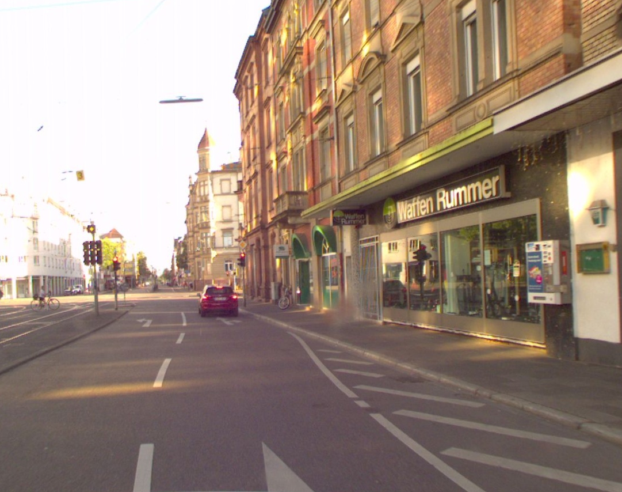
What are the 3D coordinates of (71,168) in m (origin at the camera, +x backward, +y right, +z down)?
(-19.54, -8.92, -2.85)

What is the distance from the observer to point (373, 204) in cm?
1781

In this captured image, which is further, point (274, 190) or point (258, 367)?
point (274, 190)

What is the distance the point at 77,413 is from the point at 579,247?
7.98m

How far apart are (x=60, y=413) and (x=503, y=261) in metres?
10.0

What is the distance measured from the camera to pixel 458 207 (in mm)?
12942

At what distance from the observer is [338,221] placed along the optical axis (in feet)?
59.3

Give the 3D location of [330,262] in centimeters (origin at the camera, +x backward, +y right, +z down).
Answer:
(-2325, 58, 72)

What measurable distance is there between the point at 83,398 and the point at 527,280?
24.5 ft

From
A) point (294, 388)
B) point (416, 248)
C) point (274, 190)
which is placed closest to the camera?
point (294, 388)

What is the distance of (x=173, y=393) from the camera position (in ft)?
24.6

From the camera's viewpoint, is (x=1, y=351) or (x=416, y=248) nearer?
(x=1, y=351)

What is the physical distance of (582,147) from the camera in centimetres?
981

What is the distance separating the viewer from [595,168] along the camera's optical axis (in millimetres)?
9553

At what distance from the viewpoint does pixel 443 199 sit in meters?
13.5

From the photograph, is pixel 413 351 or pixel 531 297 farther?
pixel 413 351

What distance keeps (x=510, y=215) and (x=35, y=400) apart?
8953 millimetres

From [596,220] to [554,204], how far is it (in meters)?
0.92

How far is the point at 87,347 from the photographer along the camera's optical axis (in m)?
12.9

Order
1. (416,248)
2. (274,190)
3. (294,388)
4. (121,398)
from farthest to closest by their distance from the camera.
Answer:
(274,190) → (416,248) → (294,388) → (121,398)

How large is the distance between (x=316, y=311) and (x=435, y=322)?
10.7m

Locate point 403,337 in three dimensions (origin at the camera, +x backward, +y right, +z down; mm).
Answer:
(-13893, 2054, 2177)

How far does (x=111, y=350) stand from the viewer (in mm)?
12172
